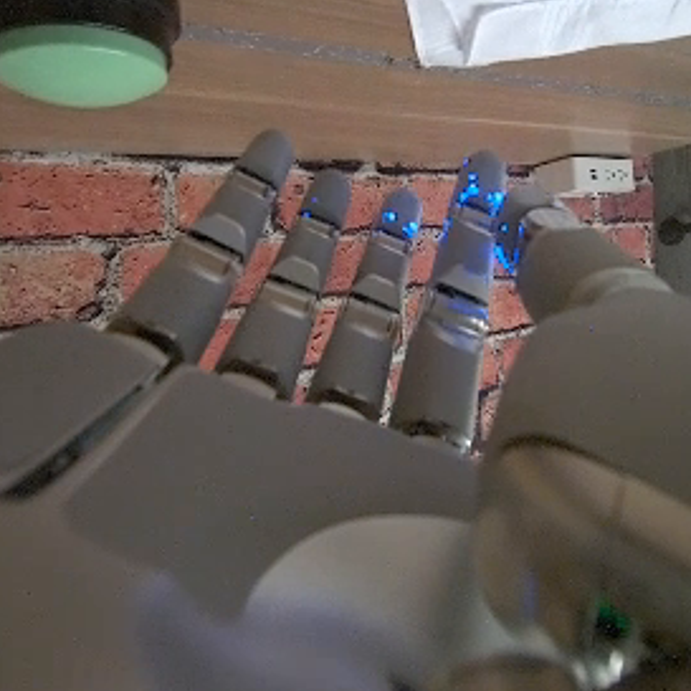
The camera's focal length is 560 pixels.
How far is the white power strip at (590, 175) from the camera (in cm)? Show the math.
True size ≈ 15.0 cm
Edges: (532, 175), (634, 175)
Size in pixels = 634 − 532 = 102 px
Distance from the camera = focal length × true size ÷ size in pixels = 560 × 15.0 ÷ 102 = 82.4 cm
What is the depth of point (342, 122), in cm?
49.8
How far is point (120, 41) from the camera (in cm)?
23.1
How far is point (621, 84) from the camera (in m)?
0.47
